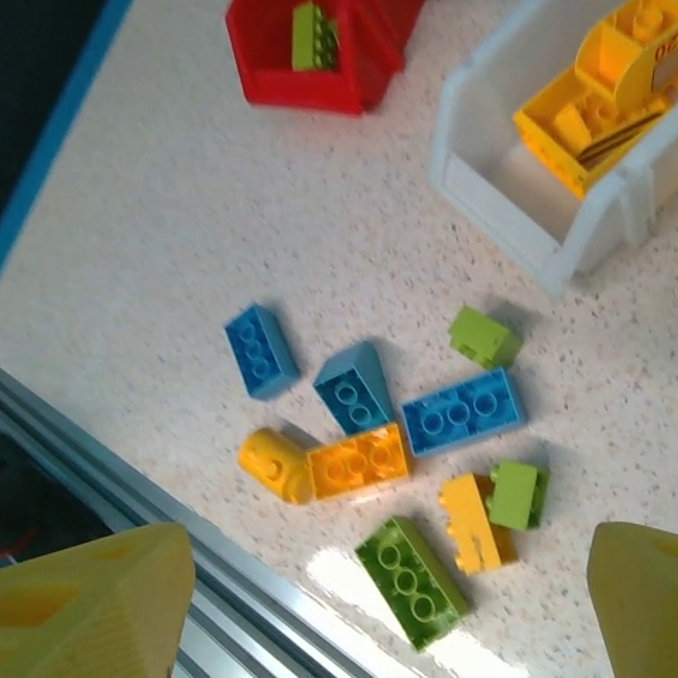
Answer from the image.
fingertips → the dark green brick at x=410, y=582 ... 23.0 centimeters
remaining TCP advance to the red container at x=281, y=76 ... 39.7 centimeters
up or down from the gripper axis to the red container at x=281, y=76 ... up
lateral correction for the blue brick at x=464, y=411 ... right
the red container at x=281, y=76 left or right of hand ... left
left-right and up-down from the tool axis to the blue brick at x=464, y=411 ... 4.5 centimeters right, 10.2 centimeters down
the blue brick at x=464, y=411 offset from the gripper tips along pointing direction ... 19.8 centimeters
